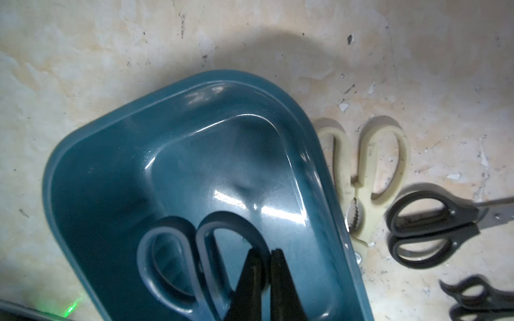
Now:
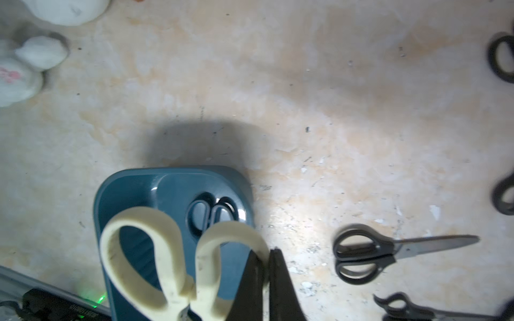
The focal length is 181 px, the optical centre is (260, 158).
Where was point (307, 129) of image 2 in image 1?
[349, 39]
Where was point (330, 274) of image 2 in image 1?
[380, 256]
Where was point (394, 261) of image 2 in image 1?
[478, 232]
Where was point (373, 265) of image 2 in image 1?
[443, 240]
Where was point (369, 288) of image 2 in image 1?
[434, 272]
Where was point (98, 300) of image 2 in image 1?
[63, 313]
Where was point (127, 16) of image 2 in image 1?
out of view
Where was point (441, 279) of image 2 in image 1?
out of view
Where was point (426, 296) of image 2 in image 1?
[511, 278]
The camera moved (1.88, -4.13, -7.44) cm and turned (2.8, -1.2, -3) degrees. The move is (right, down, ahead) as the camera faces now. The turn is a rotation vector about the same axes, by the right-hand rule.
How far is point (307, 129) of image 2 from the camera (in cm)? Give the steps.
Same point in image 1: (349, 39)
Lens distortion: small, but non-square pixels can throw off triangulation
Depth by eye ≈ 21.2 cm
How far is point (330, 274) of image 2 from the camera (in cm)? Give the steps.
Same point in image 1: (380, 256)
Lens distortion: small, but non-square pixels can throw off triangulation
Depth by eye ≈ 23.7 cm
